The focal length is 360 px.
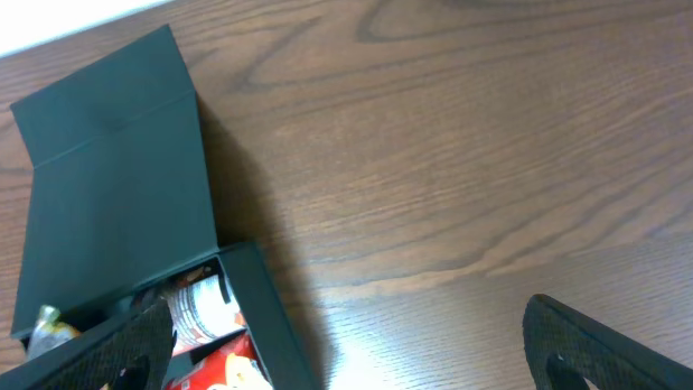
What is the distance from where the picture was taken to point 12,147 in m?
0.395

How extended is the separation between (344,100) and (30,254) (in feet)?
1.093

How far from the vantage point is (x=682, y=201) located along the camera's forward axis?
1.078ft

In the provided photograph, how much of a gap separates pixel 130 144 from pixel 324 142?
199 millimetres

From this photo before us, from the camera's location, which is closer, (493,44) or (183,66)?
(493,44)

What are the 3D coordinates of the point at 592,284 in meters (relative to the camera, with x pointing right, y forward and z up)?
(0.228, 0.336, -0.082)

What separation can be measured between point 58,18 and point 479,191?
0.482m

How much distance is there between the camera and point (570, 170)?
1.109ft

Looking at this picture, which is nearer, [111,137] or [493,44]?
[493,44]

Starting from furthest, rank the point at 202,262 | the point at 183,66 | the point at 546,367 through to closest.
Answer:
the point at 183,66, the point at 202,262, the point at 546,367

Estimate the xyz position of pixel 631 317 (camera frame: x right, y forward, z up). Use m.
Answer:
(0.261, 0.333, -0.112)

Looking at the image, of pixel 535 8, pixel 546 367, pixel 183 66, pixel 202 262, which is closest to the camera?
pixel 546 367

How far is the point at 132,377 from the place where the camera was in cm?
8.5

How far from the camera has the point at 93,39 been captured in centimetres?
38.7

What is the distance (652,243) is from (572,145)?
0.114 meters

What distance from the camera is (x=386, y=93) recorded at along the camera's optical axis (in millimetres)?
355

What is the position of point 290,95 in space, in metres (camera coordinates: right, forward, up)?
(-0.056, 0.364, 0.100)

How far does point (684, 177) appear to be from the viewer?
32.8 centimetres

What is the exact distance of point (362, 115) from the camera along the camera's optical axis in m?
0.357

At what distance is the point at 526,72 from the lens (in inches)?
13.46

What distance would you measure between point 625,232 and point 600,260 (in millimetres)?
34

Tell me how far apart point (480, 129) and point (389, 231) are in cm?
13.1

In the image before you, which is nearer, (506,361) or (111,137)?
(506,361)
